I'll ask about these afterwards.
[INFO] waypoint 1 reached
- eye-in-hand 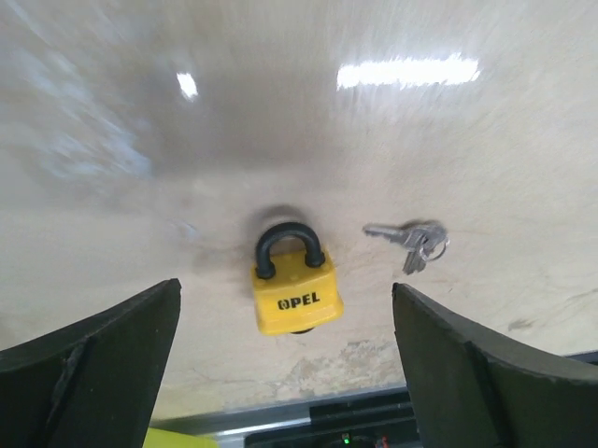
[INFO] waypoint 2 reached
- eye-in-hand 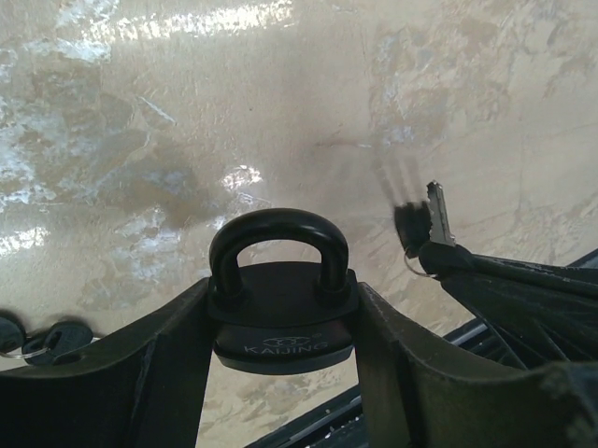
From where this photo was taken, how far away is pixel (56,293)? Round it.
20 cm
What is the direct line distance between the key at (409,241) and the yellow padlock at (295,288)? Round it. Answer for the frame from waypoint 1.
7 cm
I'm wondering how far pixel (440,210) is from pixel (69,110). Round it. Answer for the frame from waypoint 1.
18 cm
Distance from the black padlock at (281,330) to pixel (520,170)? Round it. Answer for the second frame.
33 cm
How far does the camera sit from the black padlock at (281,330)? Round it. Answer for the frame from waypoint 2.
11 cm
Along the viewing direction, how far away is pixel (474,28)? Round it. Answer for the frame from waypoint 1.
14 cm
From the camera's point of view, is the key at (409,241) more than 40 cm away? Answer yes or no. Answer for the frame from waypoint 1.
No
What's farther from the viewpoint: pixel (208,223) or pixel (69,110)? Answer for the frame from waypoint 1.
Pixel (208,223)
